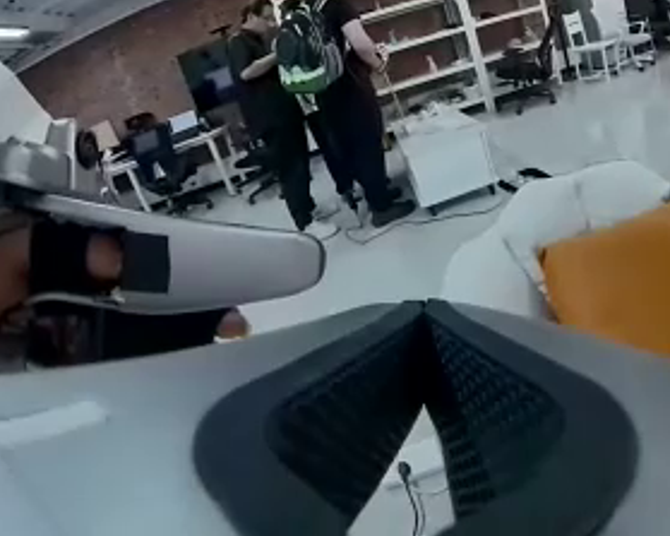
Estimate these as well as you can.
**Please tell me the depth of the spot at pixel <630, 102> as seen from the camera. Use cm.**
About 222.8cm.

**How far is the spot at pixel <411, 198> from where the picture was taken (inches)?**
Depth: 92.7in.

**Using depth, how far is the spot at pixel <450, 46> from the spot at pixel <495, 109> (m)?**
Best guess: 1.009m.

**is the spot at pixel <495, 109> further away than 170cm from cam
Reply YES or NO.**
YES

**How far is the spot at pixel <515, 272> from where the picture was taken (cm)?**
It's about 84.1cm away.

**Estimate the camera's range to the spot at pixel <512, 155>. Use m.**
It's 2.381m away.

